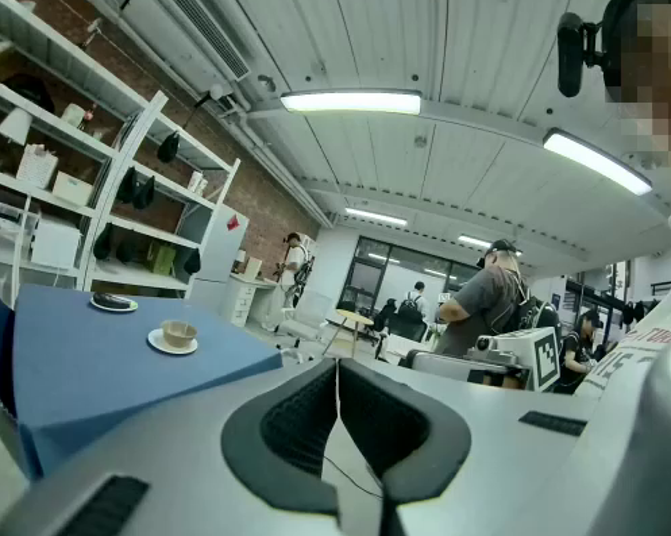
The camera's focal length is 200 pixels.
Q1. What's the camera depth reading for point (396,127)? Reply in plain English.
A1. 1.87 meters or so.

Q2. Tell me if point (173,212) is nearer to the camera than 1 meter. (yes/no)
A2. no

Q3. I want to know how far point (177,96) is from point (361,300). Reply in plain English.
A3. approx 5.11 meters

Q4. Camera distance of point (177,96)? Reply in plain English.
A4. Close to 1.38 meters.

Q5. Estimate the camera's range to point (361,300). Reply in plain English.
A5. 5.13 meters.

